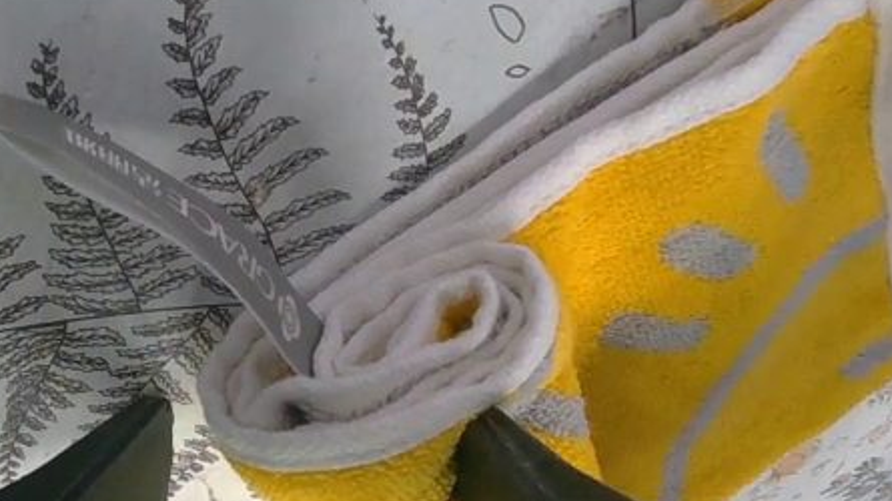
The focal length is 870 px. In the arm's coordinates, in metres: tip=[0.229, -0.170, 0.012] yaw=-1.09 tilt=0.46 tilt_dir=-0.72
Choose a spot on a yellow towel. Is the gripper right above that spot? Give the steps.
Yellow towel: pixel (660, 277)
Spot straight below the gripper: (309, 414)
Error right in the image ≈ 0.065 m
Error up in the image ≈ 0.015 m
Image right, in the arm's axes = (cos(yaw), sin(yaw)) = (cos(-1.09), sin(-1.09)) = (0.462, -0.887)
Image up, in the arm's axes = (-sin(yaw), cos(yaw)) = (0.887, 0.462)
Move = error right * image right + error up * image up = 0.065 * (0.462, -0.887) + 0.015 * (0.887, 0.462) = (0.043, -0.051) m
New position = tip + move = (0.229, -0.170) + (0.043, -0.051) = (0.272, -0.221) m
Length of the move = sqrt(0.043^2 + (-0.051)^2) = 0.067 m
Lined up (within 0.02 m)? 0.067 >= 0.02, so no
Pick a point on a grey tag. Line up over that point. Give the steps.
Grey tag: pixel (105, 171)
Spot straight below the gripper: (309, 414)
Error right in the image ≈ -0.026 m
Error up in the image ≈ 0.052 m
Image right, in the arm's axes = (cos(yaw), sin(yaw)) = (cos(-1.09), sin(-1.09)) = (0.462, -0.887)
Image up, in the arm's axes = (-sin(yaw), cos(yaw)) = (0.887, 0.462)
Move = error right * image right + error up * image up = -0.026 * (0.462, -0.887) + 0.052 * (0.887, 0.462) = (0.034, 0.047) m
New position = tip + move = (0.229, -0.170) + (0.034, 0.047) = (0.263, -0.123) m
Length of the move = sqrt(0.034^2 + 0.047^2) = 0.058 m
Lined up before moving (within 0.02 m)? 0.058 >= 0.02, so no
